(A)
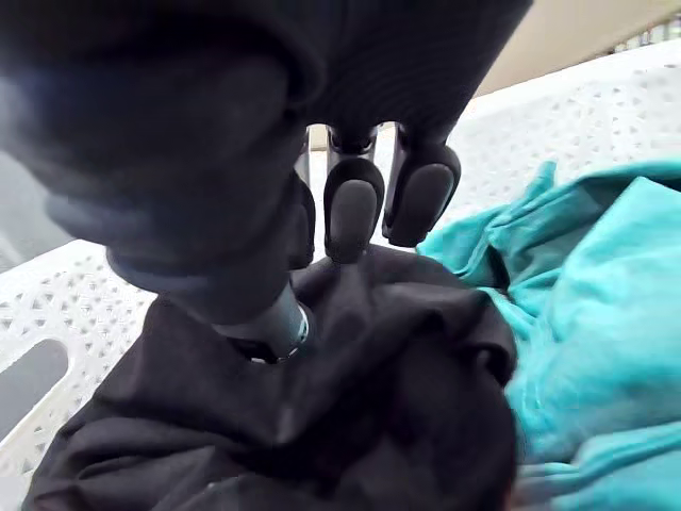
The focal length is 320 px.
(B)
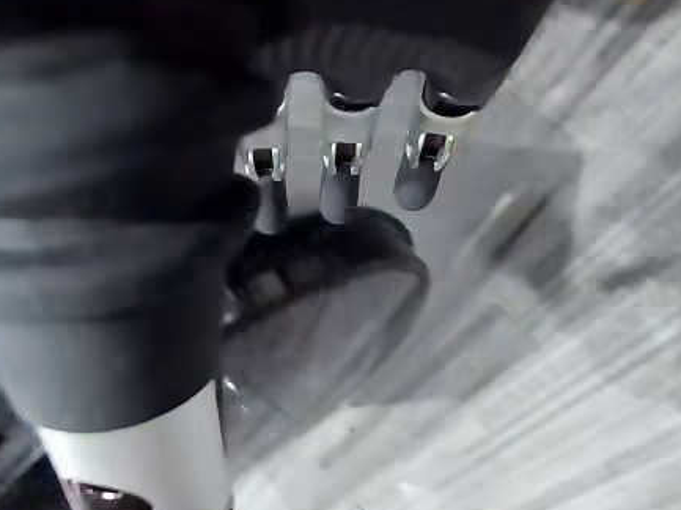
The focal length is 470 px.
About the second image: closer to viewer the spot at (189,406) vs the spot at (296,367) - the spot at (189,406)
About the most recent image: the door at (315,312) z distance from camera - 0.29 m
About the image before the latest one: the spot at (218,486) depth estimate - 0.08 m
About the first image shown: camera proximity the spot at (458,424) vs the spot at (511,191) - the spot at (458,424)
